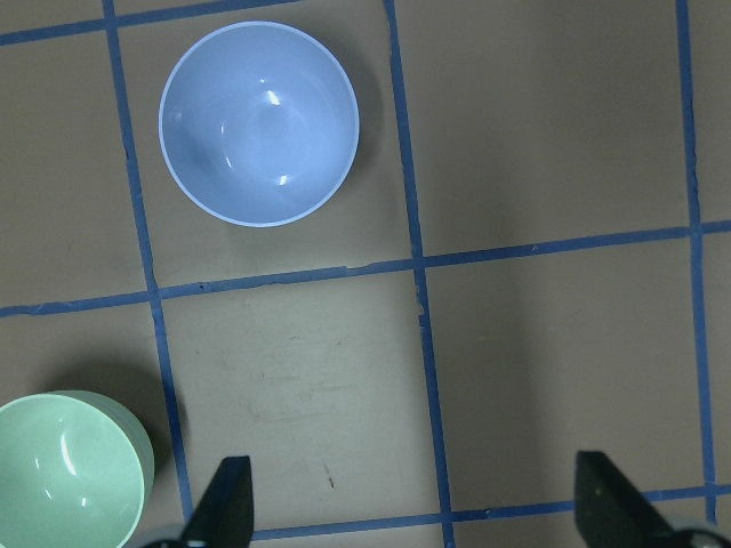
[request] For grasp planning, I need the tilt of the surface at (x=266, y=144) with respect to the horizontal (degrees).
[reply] 3°
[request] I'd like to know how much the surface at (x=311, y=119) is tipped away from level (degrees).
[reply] 26°
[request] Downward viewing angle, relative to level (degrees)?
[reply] 80°
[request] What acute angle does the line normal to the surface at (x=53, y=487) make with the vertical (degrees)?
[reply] 45°
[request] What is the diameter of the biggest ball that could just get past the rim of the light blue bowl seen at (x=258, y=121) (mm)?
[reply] 132mm
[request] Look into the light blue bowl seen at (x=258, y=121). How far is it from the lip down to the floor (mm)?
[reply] 33mm
